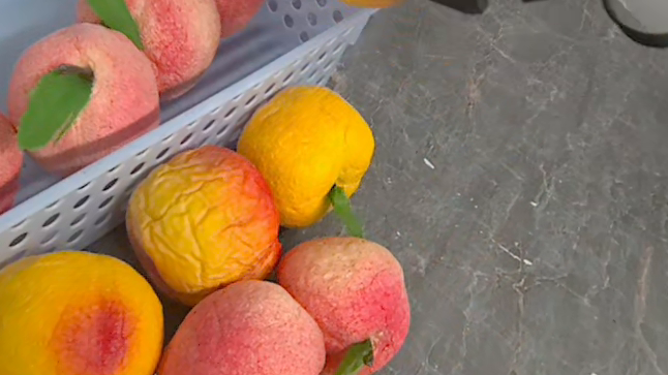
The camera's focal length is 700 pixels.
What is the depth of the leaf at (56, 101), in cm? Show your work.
Real size ≈ 4.2 cm
Edges: (25, 149), (80, 67)
Size in pixels = √((80 - 25)² + (149 - 67)²) = 99 px
Depth = focal length × real size / size in pixels = 700 × 4.2 / 99 = 29.7 cm
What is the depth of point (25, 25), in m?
0.397
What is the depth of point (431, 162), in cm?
47.2
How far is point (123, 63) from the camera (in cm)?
32.9
